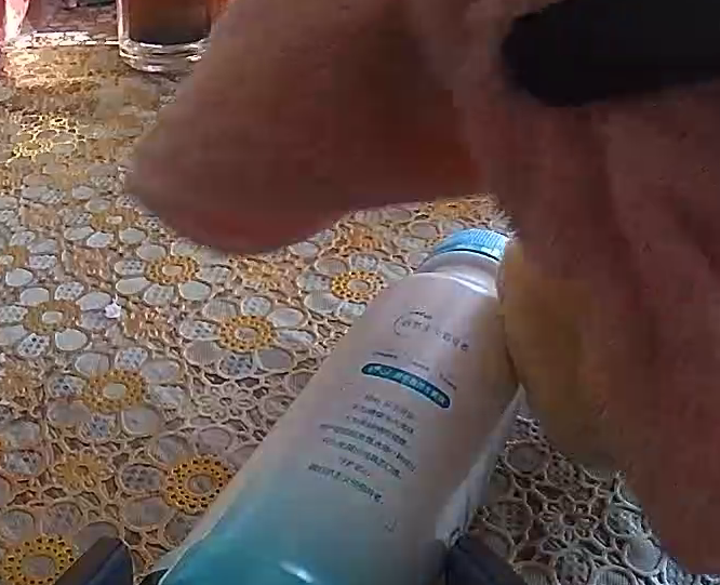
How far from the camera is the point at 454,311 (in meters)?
0.19

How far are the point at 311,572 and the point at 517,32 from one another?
3.77 inches

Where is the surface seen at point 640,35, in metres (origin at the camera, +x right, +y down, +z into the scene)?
(0.046, -0.042, 0.122)

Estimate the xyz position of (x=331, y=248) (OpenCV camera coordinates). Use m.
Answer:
(-0.011, -0.017, 0.311)

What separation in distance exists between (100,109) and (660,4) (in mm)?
350

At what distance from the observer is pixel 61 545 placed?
0.618 ft

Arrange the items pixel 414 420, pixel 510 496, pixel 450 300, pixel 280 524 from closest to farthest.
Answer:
pixel 280 524 < pixel 414 420 < pixel 450 300 < pixel 510 496

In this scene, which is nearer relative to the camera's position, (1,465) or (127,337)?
(1,465)

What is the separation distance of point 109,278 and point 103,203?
0.06 m

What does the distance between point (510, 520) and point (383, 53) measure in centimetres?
12.6

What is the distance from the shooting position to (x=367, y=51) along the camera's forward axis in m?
0.15

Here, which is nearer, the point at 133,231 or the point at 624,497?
the point at 624,497

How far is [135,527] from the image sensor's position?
0.20 metres

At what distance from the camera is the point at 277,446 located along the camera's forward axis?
0.497ft

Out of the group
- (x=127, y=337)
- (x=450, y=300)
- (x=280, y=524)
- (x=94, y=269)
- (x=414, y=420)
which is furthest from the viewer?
(x=94, y=269)

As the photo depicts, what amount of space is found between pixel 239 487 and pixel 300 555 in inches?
0.91

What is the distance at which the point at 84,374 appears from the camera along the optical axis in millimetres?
242

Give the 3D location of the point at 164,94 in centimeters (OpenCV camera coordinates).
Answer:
(-10.6, -11.1, 43.0)

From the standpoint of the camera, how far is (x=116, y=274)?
28.6 cm

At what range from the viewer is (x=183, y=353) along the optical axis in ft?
0.83

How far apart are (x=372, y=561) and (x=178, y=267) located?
0.609ft

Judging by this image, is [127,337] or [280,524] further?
[127,337]

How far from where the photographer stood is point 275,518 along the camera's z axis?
13.1 centimetres
